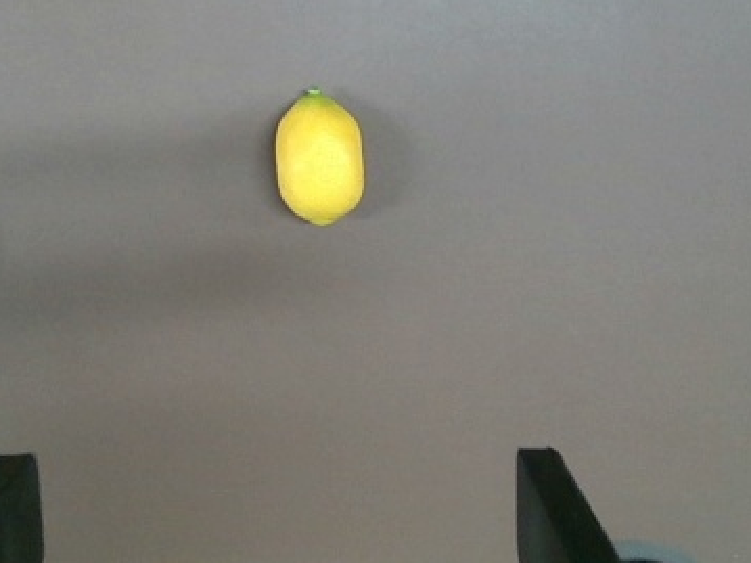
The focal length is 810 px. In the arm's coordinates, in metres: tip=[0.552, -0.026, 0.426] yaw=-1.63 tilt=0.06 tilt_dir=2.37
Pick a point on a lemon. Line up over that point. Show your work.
Lemon: pixel (321, 162)
Where the gripper would land: (332, 168)
Gap right in the image ≈ -0.007 m
Gap up in the image ≈ 0.004 m
Image right, in the arm's axes = (cos(yaw), sin(yaw)) = (cos(-1.63), sin(-1.63)) = (-0.059, -0.998)
Image up, in the arm's axes = (-sin(yaw), cos(yaw)) = (0.998, -0.059)
Move = gap right × image right + gap up × image up = -0.007 × (-0.059, -0.998) + 0.004 × (0.998, -0.059) = (0.004, 0.007) m
Goal = tip + move = (0.552, -0.026) + (0.004, 0.007) = (0.556, -0.019) m
Length of the move = √(0.004² + 0.007²) = 0.008 m
Lined up before moving (within 0.02 m)? 0.008 < 0.02, so yes
